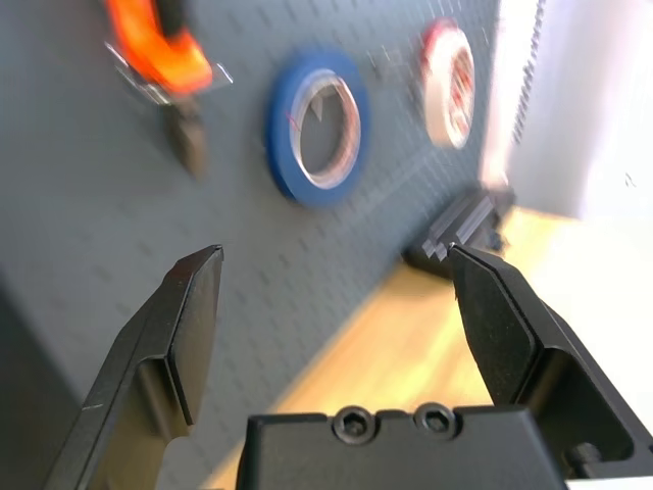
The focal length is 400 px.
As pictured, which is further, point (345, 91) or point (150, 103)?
point (345, 91)

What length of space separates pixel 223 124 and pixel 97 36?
7.7cm

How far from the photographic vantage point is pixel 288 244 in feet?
1.025

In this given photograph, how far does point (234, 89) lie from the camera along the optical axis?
0.793 feet

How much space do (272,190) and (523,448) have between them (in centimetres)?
24.8

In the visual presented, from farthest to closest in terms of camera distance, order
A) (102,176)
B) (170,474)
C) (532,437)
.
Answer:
(170,474) > (102,176) > (532,437)

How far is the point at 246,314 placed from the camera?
0.988 ft

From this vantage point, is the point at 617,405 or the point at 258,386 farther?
the point at 258,386

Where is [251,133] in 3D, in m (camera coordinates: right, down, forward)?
(-0.048, -0.074, 0.259)

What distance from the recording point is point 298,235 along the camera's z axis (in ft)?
1.039

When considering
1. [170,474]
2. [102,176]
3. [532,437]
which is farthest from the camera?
[170,474]

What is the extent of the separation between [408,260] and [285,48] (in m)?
0.279

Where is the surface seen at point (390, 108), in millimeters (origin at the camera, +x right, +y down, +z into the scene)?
(57, -122, 355)

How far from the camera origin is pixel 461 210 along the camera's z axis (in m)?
0.526

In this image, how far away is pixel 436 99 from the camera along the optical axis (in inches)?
15.57

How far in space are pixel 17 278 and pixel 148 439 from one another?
0.520 ft

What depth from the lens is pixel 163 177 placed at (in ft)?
0.742

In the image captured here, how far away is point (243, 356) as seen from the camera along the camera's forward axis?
0.310 m

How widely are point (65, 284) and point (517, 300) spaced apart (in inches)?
8.25

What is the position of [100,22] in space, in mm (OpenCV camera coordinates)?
(-103, -103, 184)

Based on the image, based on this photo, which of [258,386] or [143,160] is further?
[258,386]

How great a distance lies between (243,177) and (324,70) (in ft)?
0.327

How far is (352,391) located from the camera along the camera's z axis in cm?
38.0
